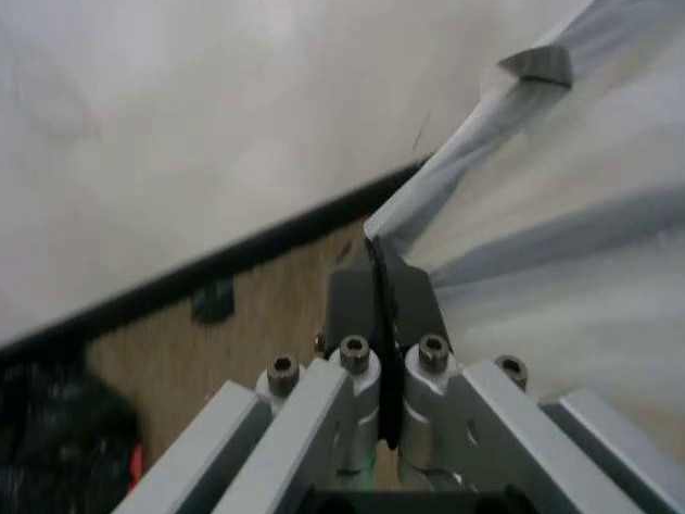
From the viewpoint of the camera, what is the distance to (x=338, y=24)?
0.373 metres

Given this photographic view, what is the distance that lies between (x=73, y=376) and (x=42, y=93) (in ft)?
0.930

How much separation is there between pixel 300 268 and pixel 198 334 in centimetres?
16.2

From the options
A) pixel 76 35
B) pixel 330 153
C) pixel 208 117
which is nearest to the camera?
pixel 76 35

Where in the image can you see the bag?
(538, 201)

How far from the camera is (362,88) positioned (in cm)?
43.3

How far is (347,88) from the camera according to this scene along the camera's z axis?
425mm

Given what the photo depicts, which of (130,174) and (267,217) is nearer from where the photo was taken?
(130,174)

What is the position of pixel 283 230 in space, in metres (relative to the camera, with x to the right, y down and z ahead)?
(-0.087, -0.029, 0.527)

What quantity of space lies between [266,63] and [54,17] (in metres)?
0.174

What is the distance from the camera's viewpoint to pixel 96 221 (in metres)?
0.402

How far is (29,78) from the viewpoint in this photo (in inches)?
11.76

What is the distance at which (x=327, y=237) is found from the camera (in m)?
0.558

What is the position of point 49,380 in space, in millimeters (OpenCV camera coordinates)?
(-373, 118, 445)

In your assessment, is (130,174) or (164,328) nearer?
(130,174)

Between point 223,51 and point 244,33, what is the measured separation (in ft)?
0.083

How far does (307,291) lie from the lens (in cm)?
52.3

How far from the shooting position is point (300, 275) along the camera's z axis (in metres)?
0.534
